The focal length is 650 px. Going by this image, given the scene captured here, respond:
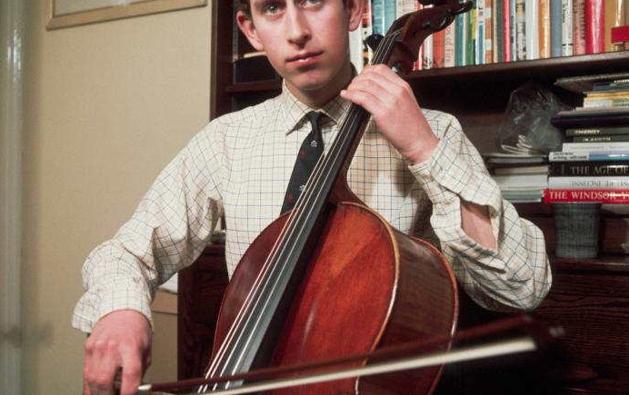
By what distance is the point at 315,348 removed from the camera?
2.44ft

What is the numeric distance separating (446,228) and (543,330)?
55 cm

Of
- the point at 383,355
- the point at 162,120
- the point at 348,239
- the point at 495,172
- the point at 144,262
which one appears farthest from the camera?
the point at 162,120

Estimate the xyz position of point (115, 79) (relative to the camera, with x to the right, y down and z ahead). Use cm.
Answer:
(-66, -39, 215)

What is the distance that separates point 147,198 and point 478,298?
1.88 ft

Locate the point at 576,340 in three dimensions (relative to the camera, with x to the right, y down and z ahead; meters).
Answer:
(0.47, 0.26, 1.19)

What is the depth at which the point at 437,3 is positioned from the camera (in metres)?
1.03

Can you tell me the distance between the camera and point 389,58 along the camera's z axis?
3.24 feet

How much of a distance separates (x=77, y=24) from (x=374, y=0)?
3.77 ft

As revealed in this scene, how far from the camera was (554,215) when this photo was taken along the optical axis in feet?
4.20

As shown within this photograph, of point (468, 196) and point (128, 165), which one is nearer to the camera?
point (468, 196)

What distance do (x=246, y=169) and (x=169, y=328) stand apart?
3.19ft

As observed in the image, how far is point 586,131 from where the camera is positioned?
52.3 inches

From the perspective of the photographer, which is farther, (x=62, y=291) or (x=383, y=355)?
(x=62, y=291)

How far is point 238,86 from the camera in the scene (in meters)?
1.69

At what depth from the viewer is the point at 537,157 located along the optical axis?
140 centimetres

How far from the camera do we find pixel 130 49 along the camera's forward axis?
6.94 ft

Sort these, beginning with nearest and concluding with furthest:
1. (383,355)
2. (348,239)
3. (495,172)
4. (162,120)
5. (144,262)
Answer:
(383,355) → (348,239) → (144,262) → (495,172) → (162,120)

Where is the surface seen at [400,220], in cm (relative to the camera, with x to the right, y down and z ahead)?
(14, 4, 107)

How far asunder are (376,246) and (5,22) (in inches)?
78.8

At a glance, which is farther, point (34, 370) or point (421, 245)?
point (34, 370)

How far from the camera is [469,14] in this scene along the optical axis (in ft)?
4.82

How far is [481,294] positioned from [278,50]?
0.49 m
